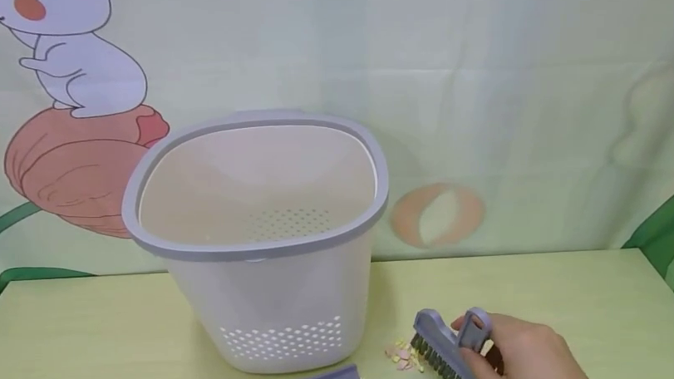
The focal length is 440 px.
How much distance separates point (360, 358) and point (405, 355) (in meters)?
0.061

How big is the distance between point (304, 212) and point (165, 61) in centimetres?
26.6

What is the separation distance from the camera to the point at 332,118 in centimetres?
49.6

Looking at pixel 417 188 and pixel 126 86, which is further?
pixel 417 188

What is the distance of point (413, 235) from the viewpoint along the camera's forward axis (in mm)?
679

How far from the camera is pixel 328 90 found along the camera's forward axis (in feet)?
1.691

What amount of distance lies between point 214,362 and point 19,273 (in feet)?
1.199

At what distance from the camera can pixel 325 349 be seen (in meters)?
0.507

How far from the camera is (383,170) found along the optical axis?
43.9cm

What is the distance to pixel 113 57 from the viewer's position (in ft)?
1.586

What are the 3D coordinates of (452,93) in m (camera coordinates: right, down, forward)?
(0.136, -0.125, 0.521)

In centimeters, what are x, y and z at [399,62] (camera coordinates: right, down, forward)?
(6.9, -15.4, 49.6)

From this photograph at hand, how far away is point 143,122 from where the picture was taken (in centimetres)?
53.8

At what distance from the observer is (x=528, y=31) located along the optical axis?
0.473 meters

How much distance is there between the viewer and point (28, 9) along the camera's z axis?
1.458 ft

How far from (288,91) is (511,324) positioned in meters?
0.355

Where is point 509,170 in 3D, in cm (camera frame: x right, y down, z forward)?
(24.0, -3.0, 60.6)

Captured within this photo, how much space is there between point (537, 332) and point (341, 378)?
0.269 m

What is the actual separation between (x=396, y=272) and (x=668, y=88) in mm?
434
